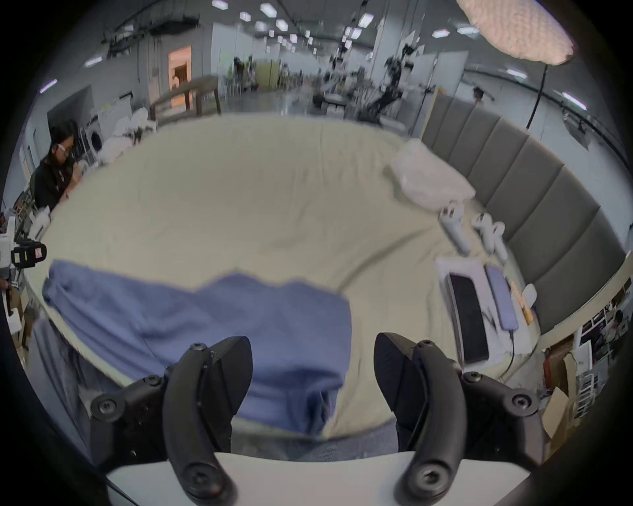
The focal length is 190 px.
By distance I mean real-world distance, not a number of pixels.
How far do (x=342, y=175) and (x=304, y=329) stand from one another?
37.4cm

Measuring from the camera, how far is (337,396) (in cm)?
16.5

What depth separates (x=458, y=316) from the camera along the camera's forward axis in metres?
0.237

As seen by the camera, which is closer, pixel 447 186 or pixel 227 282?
pixel 227 282

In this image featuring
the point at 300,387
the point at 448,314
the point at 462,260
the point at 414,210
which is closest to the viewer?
the point at 300,387

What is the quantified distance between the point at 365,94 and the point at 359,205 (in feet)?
14.184

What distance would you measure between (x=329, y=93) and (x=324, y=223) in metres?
4.171

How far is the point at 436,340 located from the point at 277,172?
17.79 inches

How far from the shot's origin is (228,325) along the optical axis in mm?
192

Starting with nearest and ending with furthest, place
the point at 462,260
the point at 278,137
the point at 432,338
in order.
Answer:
the point at 432,338 → the point at 462,260 → the point at 278,137

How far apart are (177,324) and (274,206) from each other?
0.251m

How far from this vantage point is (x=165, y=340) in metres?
0.164

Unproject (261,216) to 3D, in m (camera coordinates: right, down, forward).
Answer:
(-0.096, -0.063, 0.311)

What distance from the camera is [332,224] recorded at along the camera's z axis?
0.324m

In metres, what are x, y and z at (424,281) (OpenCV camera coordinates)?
(0.178, 0.047, 0.275)

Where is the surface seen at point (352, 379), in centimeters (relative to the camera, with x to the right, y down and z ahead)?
(4.1, 14.4, 17.9)

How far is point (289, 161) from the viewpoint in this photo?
0.449 metres

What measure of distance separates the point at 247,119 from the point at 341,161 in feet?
1.937

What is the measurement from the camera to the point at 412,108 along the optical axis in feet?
8.046

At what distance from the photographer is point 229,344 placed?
0.086 meters

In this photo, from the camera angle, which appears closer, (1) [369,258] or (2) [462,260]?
(1) [369,258]

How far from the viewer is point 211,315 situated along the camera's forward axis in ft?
0.646

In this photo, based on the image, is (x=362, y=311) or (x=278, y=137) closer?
(x=362, y=311)
